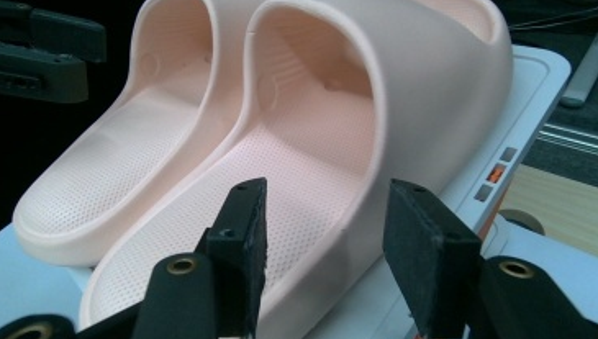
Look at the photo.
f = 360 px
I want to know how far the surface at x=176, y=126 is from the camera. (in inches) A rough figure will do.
8 in
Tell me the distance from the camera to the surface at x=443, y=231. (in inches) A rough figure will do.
3 in
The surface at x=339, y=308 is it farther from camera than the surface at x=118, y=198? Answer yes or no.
No
